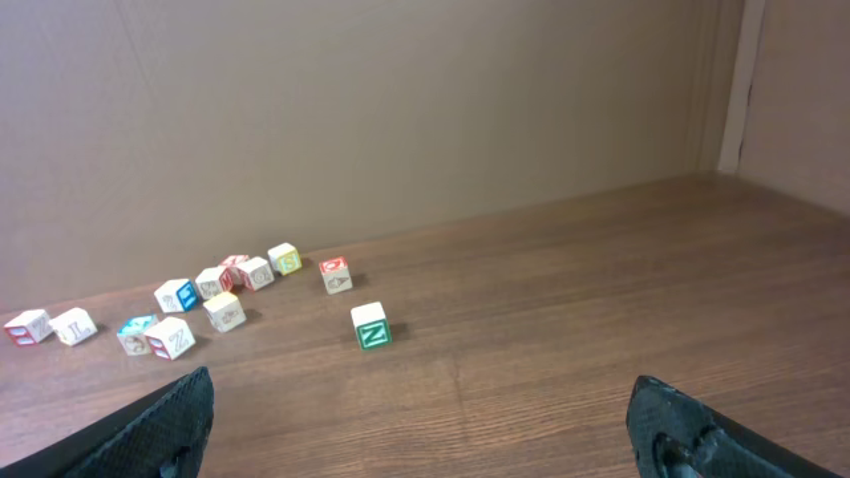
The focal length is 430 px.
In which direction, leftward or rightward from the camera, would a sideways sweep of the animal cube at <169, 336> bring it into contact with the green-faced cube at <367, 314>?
rightward
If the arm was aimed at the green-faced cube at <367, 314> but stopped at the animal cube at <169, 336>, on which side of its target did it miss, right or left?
left
